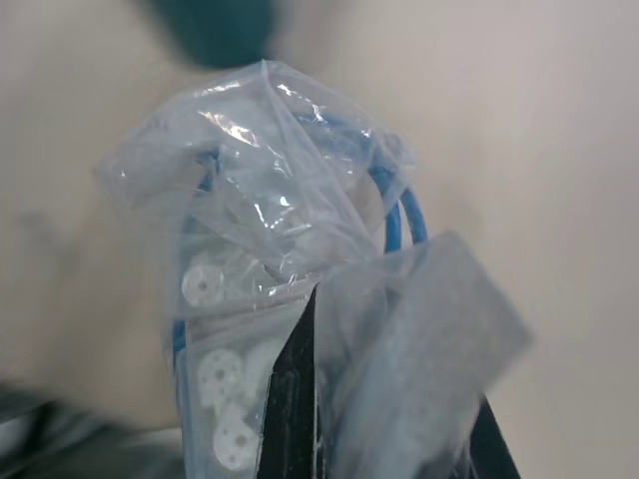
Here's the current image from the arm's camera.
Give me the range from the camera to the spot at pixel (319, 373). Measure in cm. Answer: 7.5 cm
